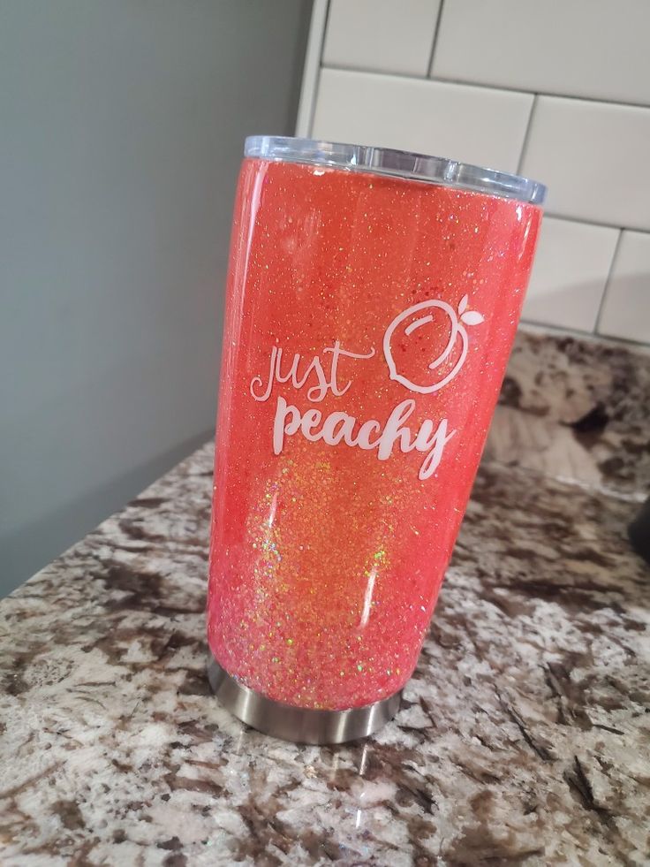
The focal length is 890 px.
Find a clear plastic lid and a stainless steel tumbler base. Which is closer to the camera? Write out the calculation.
Clear plastic lid: at (395, 164), depth ≈ 24.8 cm
Stainless steel tumbler base: at (298, 717), depth ≈ 30.0 cm
Comparison: 24.8 < 30.0
Closer: clear plastic lid
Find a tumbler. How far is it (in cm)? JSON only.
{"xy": [353, 419], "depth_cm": 26.2}
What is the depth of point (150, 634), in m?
0.34
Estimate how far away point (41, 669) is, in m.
0.31
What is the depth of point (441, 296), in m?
0.26
